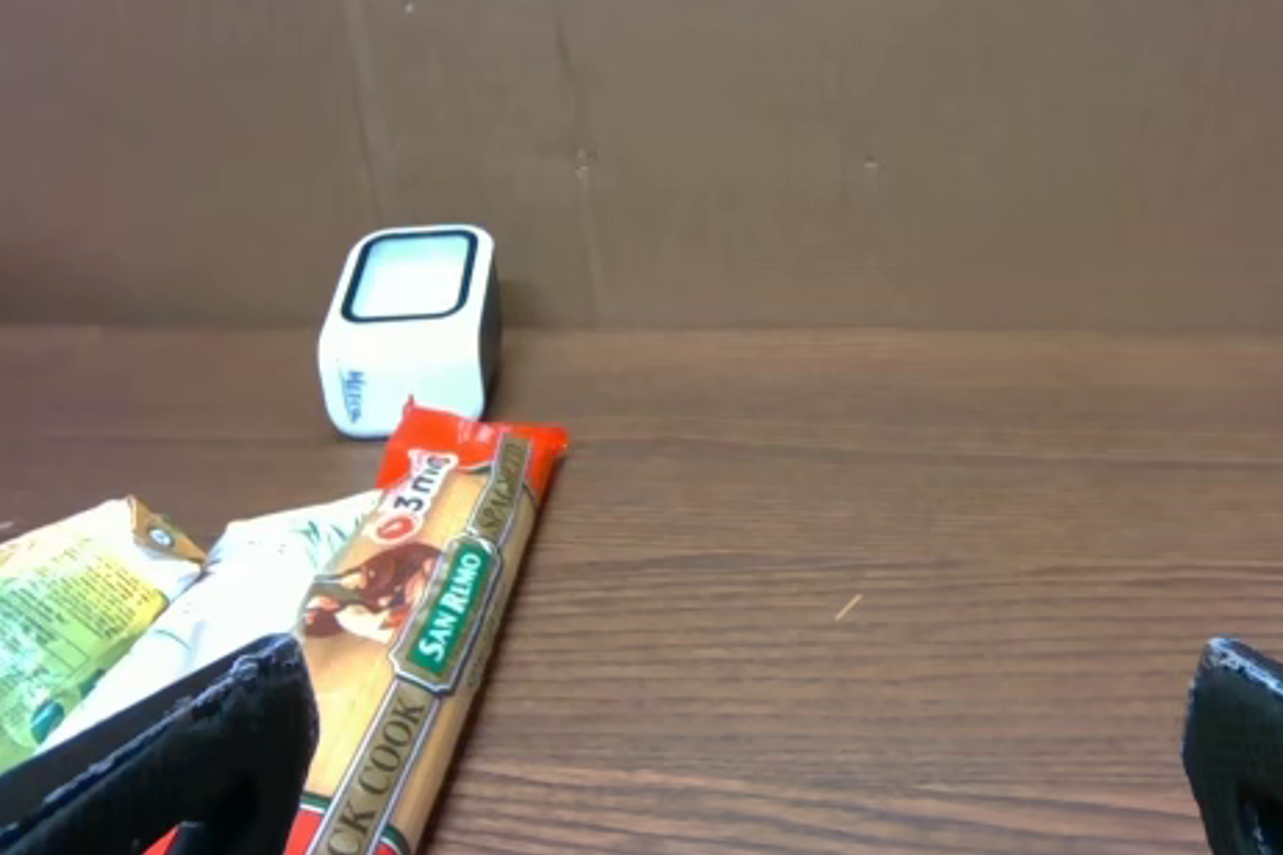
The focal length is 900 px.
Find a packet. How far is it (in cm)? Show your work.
Location: (404, 612)
Edges: (307, 604), (484, 668)
Size in pixels = √((484 − 307)² + (668 − 604)²) = 188 px
Actual size ≈ 7.0 cm
Depth = focal length × actual size / size in pixels = 900 × 7.0 / 188 = 33.5 cm
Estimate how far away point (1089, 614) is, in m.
0.369
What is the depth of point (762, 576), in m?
0.398
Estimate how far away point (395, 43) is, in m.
0.587
